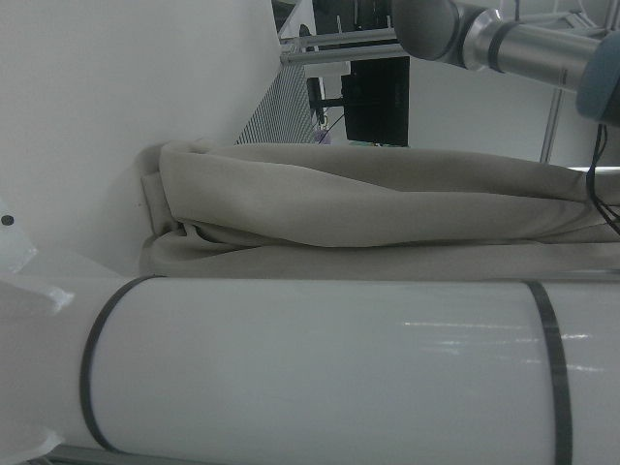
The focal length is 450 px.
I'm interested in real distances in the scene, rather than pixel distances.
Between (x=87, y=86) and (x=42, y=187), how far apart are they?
0.149 m

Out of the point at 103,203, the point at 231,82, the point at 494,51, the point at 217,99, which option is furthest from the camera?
the point at 231,82

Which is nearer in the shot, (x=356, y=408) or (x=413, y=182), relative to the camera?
(x=356, y=408)

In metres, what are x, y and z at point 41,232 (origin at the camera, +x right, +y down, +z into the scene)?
(-0.290, 0.002, 0.479)

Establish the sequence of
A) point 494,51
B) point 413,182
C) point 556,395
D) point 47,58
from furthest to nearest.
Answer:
1. point 494,51
2. point 413,182
3. point 47,58
4. point 556,395

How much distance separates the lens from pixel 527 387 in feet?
0.711

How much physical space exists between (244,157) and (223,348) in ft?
1.555

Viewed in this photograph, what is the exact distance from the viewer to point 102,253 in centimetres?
57.6

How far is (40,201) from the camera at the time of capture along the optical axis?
1.567 ft

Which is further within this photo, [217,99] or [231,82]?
[231,82]

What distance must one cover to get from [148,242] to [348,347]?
1.668 feet

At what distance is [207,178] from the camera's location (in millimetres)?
613

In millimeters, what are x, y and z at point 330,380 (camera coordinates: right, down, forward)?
(10, 80, 239)

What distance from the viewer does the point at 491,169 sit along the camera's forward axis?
2.168 ft

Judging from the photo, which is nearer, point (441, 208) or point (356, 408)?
point (356, 408)

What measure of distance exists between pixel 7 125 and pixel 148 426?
0.346m

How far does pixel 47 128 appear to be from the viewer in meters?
0.490

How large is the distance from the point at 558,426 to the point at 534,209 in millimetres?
483

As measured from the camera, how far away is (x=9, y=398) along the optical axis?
281 mm

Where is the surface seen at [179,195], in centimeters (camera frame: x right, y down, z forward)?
(-18.9, -5.0, 63.7)

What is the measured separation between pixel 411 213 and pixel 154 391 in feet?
1.441

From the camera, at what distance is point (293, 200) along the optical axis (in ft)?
2.031

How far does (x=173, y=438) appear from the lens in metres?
0.263
